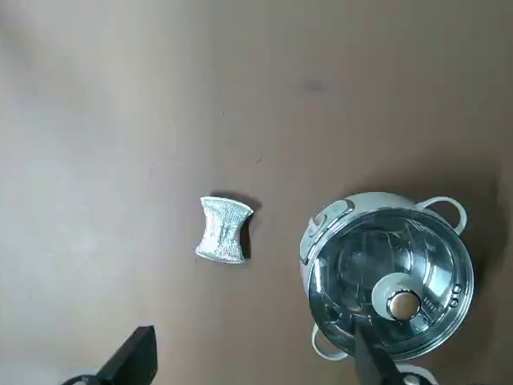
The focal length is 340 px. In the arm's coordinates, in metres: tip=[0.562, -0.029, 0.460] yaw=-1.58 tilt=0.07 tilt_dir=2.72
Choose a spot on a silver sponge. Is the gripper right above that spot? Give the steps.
Silver sponge: at (222, 228)
Spot straight below the gripper: (280, 196)
Offset right in the picture ~ -0.101 m
Offset up in the picture ~ -0.053 m
Picture right, in the arm's axes = (cos(yaw), sin(yaw)) = (cos(-1.58), sin(-1.58)) = (-0.009, -1.000)
Picture up, in the arm's axes = (-sin(yaw), cos(yaw)) = (1.000, -0.009)
Move = offset right * picture right + offset up * picture up = -0.101 * (-0.009, -1.000) + (-0.053) * (1.000, -0.009) = (-0.052, 0.101) m
Goal = tip + move = (0.562, -0.029) + (-0.052, 0.101) = (0.510, 0.072) m
Length of the move = sqrt((-0.052)**2 + 0.101**2) = 0.114 m
Lined up (within 0.02 m)? 0.114 >= 0.02, so no
